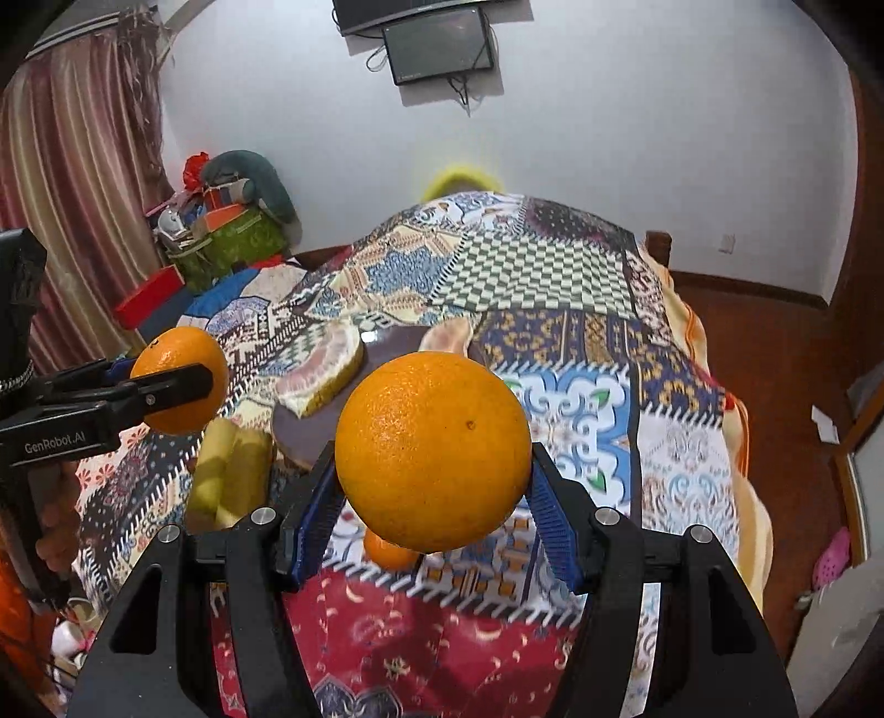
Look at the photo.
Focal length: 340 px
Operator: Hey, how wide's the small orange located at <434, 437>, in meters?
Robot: Something like 0.059 meters.
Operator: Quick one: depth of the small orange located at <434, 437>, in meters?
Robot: About 0.089 meters.
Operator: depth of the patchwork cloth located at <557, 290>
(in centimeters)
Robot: About 42.1 centimeters from the camera.
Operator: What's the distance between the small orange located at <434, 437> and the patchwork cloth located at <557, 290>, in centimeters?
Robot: roughly 38.9 centimeters
